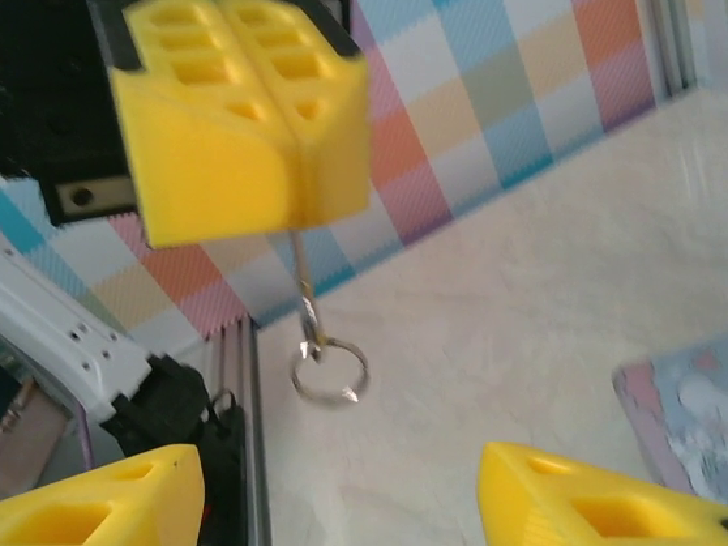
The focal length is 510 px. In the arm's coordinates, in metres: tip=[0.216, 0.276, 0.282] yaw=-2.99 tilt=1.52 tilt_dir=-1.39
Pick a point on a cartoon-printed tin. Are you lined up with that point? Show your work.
Cartoon-printed tin: at (702, 392)
Where the gripper would land, going straight down: below the image
Gap right in the image ~ 0.129 m
Gap up in the image ~ 0.149 m
Image right, in the arm's axes = (cos(yaw), sin(yaw)) = (cos(-2.99), sin(-2.99)) = (-0.989, -0.151)
Image up, in the arm's axes = (-sin(yaw), cos(yaw)) = (0.151, -0.989)
Move = gap right * image right + gap up * image up = 0.129 * (-0.989, -0.151) + 0.149 * (0.151, -0.989) = (-0.105, -0.167) m
New position = tip + move = (0.216, 0.276) + (-0.105, -0.167) = (0.111, 0.109) m
Distance to move = sqrt((-0.105)**2 + (-0.167)**2) = 0.197 m
Lined up (within 0.02 m)? 0.197 >= 0.02, so no
